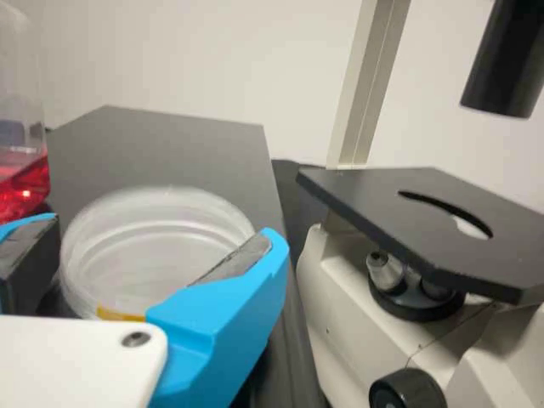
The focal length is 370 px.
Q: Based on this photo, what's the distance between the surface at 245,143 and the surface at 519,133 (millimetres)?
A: Around 937 mm.
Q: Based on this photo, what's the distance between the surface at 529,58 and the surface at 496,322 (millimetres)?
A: Around 169 mm.
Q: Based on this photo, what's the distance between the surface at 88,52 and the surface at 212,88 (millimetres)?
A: Around 327 mm.
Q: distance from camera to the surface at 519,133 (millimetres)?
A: I'd say 1061 mm.
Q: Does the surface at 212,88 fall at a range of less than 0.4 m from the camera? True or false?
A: False
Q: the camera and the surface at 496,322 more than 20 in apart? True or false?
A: False
